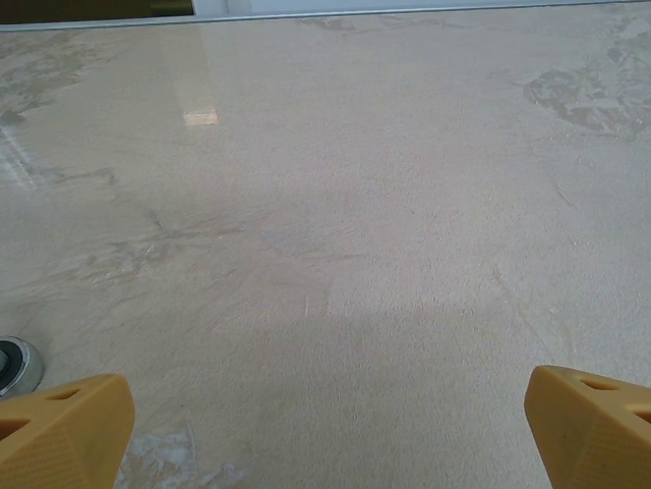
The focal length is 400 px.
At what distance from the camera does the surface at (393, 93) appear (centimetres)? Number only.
28.6
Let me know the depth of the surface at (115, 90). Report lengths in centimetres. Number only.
28.6
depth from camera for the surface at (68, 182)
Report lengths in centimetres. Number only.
22.6
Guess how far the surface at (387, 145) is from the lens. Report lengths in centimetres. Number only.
24.9
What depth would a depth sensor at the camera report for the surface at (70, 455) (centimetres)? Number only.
7.3
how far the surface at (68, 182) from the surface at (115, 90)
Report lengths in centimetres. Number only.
9.7
